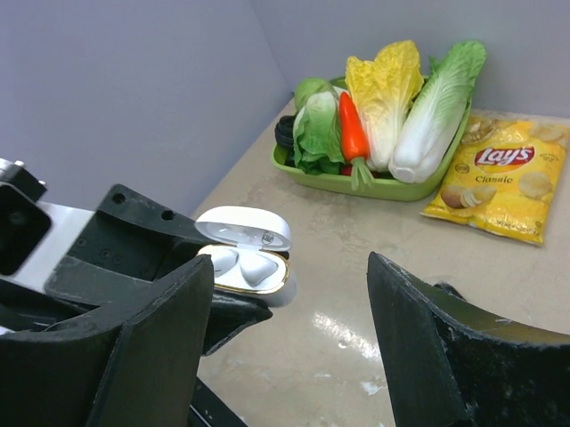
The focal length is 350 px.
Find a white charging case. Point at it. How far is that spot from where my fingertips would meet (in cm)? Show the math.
Where the fingertips would meet: pixel (288, 261), depth: about 14.9 cm
White charging case: pixel (248, 230), depth: about 17.2 cm
Ahead = object depth - fingertip depth = 17.2 - 14.9 = 2.3 cm
Right of the fingertips: about -2.0 cm
Down from the fingertips: about -1.2 cm
Straight-line distance = sqrt(ahead^2 + right^2 + down^2) = sqrt(2.3^2 + (-2.0)^2 + (-1.2)^2) = 3.3 cm
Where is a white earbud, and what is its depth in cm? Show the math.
Location: (256, 267)
Edges: (247, 253), (265, 278)
Span in the image = sqrt((265 - 247)^2 + (278 - 253)^2) = 31 px
Actual span: about 1.5 cm
Distance = focal length * actual span / span in the image = 350 * 1.5 / 31 = 16.9 cm
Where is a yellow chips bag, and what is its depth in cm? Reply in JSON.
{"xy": [497, 189], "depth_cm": 53.6}
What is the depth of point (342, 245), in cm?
61.9
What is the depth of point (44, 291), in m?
0.180
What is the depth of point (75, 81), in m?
0.605
